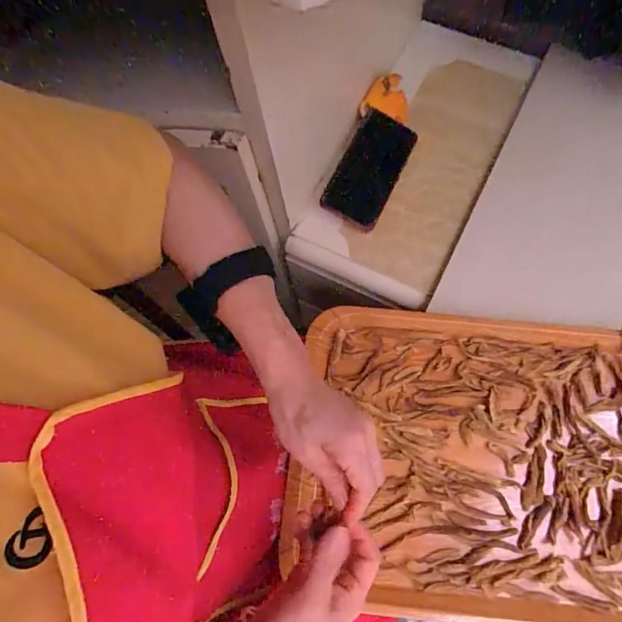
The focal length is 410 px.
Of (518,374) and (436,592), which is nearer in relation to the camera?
(436,592)

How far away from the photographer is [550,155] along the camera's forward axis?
690mm

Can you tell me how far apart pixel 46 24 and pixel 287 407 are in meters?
0.333

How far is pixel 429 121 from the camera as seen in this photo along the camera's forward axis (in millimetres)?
625

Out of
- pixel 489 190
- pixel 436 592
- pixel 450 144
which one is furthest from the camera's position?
pixel 489 190

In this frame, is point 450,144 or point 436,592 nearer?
point 436,592

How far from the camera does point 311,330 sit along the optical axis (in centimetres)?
46.2

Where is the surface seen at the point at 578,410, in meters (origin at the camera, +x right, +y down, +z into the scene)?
(0.293, 0.109, 0.422)

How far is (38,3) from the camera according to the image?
0.330m

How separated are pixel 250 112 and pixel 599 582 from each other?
0.553 m

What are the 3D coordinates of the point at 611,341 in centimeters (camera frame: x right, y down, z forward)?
(34.0, 3.5, 44.0)

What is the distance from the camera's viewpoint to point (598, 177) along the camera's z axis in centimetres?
67.8

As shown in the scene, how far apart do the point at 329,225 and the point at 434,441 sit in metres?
0.308

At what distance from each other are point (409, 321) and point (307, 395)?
21.1 cm

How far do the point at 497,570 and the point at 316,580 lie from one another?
0.215 m

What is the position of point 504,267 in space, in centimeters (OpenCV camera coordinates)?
(40.5, -8.9, 84.3)

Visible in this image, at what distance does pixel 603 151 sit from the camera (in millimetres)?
645

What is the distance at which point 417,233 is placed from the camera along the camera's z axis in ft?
1.773

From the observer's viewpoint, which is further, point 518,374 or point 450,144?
point 450,144

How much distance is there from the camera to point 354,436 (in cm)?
27.4

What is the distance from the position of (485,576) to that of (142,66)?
549 millimetres

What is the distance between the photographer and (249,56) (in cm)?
34.8

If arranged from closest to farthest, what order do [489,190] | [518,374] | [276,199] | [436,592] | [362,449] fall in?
[362,449] → [436,592] → [518,374] → [276,199] → [489,190]
